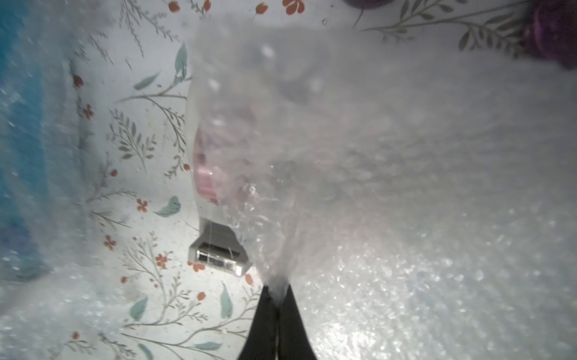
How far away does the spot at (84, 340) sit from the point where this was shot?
About 21.6 cm
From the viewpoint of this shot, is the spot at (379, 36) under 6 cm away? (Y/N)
N
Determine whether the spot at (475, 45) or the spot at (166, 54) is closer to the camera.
The spot at (475, 45)
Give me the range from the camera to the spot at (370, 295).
About 13.6 cm
